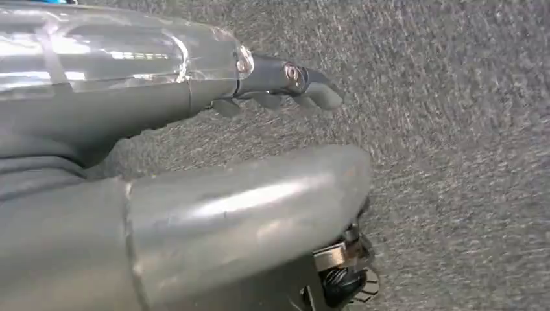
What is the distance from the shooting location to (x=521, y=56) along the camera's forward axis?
0.420m

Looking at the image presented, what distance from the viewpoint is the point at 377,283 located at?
505 mm

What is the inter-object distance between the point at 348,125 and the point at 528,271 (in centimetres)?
36.0

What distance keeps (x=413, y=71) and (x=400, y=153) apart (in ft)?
0.471

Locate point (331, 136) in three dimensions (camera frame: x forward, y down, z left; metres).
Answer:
(0.530, -0.039, -0.099)

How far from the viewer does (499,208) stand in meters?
0.435

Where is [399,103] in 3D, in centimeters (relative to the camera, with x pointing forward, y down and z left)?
(48.5, -9.3, -21.0)

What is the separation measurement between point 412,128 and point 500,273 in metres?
0.267

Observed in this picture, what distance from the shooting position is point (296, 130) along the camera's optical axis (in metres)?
0.556

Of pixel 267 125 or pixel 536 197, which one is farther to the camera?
pixel 267 125

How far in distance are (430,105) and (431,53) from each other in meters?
0.087

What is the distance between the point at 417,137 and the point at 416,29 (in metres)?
0.185

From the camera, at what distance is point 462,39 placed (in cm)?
44.7

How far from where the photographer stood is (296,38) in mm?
550

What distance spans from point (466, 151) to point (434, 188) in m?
0.078

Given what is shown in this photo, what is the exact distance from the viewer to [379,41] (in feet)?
1.621

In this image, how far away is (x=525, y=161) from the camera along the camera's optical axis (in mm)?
421

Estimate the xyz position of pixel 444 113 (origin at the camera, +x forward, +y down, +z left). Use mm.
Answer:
(460, -73, -275)

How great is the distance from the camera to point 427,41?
466 millimetres
